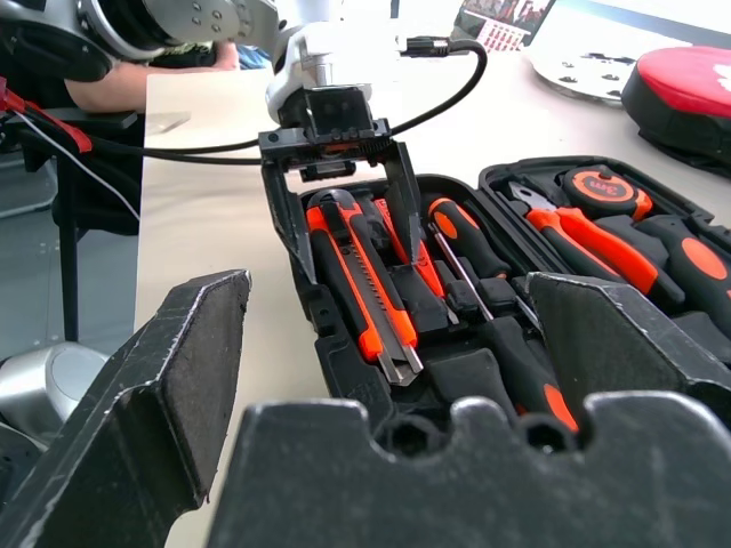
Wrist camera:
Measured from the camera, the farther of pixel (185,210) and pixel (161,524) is pixel (185,210).
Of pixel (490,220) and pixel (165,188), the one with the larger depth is pixel (165,188).
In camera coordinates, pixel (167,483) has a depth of 6.3 cm.
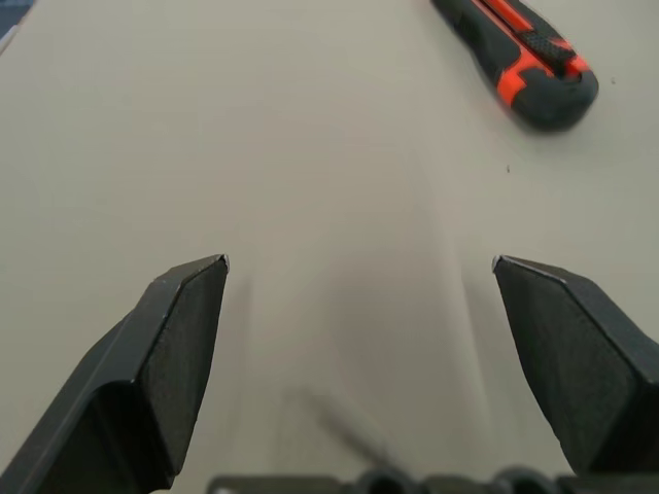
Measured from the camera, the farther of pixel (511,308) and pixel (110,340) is pixel (511,308).
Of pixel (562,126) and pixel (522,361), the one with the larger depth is pixel (562,126).
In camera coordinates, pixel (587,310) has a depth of 6.8 cm.
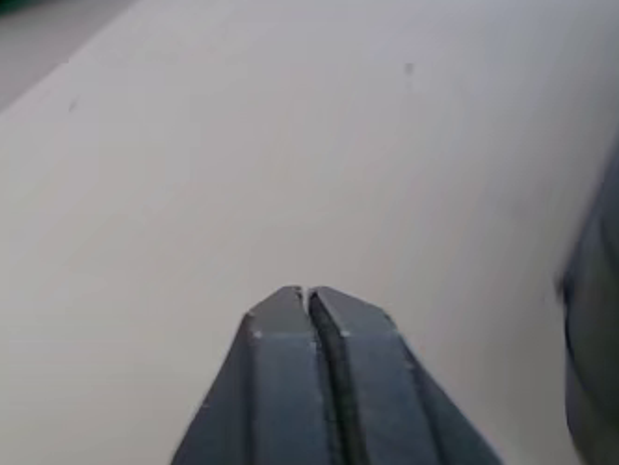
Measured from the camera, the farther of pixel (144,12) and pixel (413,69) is pixel (144,12).
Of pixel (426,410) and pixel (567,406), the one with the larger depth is pixel (567,406).
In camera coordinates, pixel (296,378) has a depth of 6.9 cm.
